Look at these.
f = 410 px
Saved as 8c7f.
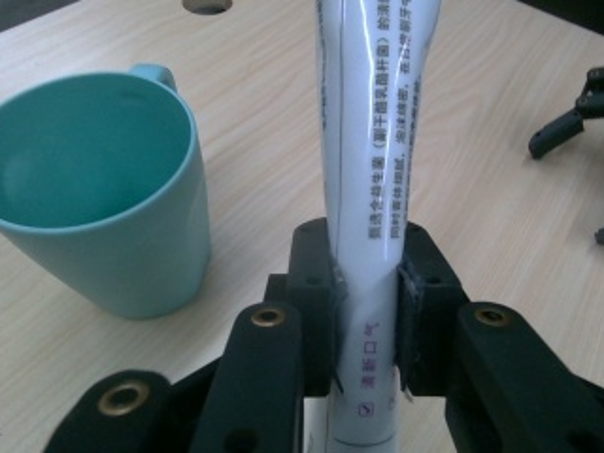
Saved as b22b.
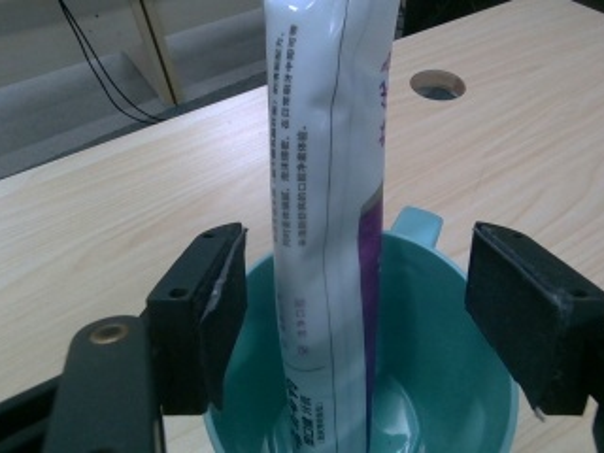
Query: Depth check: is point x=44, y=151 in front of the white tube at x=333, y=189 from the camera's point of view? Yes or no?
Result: no
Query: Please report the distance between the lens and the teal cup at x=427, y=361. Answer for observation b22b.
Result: 16 cm.
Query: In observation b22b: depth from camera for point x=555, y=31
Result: Approximately 42 cm.
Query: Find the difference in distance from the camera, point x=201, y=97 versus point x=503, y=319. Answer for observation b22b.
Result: 148 cm more distance.
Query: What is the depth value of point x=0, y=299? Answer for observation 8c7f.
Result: It's about 23 cm away.
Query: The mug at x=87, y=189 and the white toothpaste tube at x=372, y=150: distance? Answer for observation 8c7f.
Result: I'd say 19 cm.
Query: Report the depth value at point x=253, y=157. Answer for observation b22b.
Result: Roughly 32 cm from the viewpoint.
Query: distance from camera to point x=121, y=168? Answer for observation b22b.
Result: Roughly 32 cm from the viewpoint.
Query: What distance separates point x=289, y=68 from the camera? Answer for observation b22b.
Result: Approximately 10 cm.
